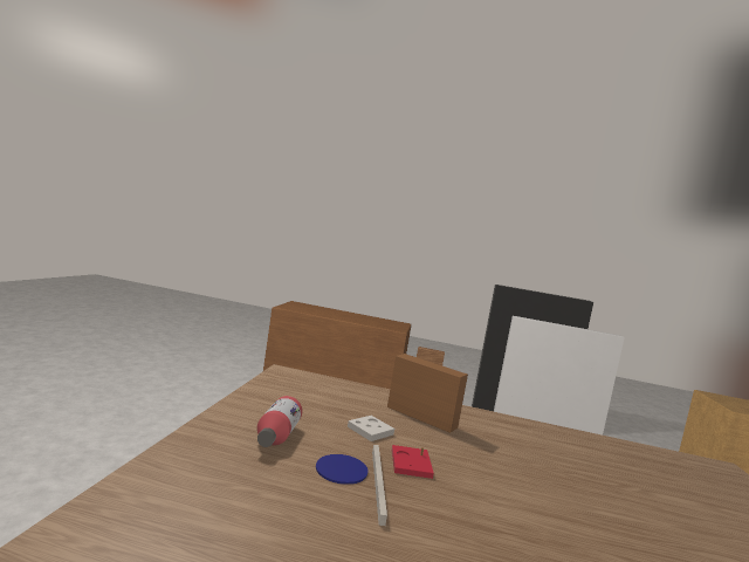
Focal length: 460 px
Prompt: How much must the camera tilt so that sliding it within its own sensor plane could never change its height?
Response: Approx. 84°.

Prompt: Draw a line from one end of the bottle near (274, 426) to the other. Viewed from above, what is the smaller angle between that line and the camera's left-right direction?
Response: Approx. 84°.

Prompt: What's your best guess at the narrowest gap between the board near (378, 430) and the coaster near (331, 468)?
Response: Approx. 89mm.

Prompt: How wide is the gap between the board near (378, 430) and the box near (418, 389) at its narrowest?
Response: Approx. 105mm.

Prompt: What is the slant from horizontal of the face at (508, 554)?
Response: Approx. 0°.

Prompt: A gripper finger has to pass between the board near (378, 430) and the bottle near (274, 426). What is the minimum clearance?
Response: Approx. 105mm.

